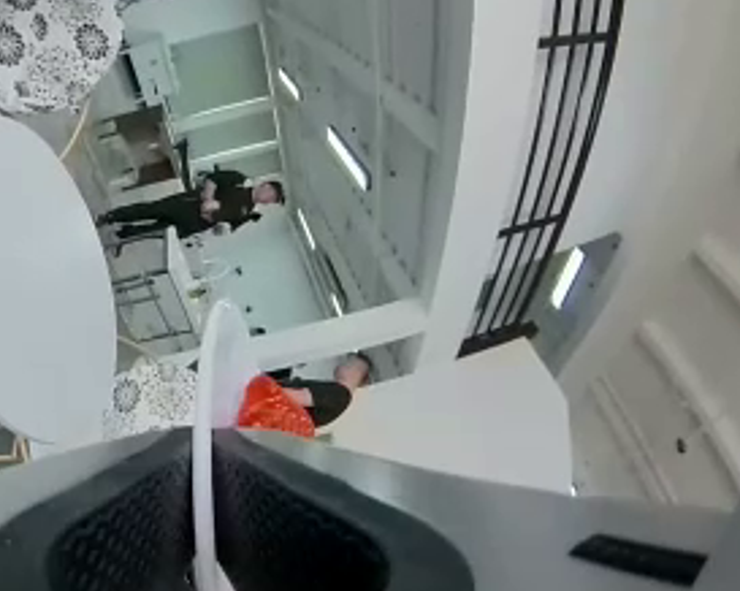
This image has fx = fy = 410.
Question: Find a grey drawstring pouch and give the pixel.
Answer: I don't see any grey drawstring pouch in this image.

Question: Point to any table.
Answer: <6, 272>

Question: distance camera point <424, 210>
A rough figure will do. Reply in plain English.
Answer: Point <424, 210> has a depth from the camera of 3.7 m.

